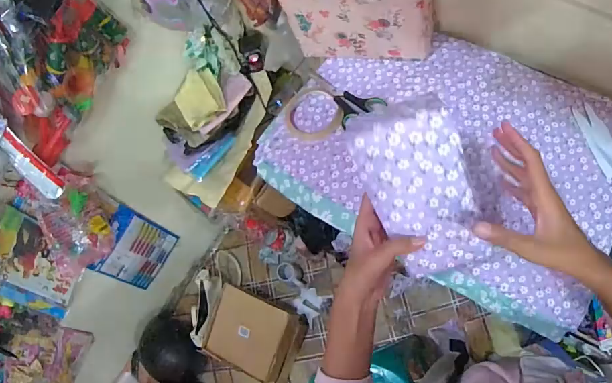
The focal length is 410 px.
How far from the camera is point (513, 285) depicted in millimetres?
438

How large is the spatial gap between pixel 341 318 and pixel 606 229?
0.344m

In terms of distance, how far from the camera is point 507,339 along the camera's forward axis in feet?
3.839

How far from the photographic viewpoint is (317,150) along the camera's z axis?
588 mm

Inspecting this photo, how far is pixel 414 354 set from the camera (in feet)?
4.198

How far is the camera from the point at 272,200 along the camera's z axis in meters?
1.163

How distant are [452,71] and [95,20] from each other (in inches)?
29.38

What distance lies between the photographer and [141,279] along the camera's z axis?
1451mm

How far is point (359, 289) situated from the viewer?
0.400m

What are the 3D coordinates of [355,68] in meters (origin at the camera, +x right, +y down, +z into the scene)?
(0.075, -0.193, 0.626)

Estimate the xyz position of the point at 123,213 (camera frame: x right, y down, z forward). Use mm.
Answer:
(-585, 86, 1219)

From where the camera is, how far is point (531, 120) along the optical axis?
19.53 inches

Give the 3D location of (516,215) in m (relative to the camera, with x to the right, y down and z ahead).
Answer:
(0.252, 0.035, 0.456)

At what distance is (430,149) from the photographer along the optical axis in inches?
12.98
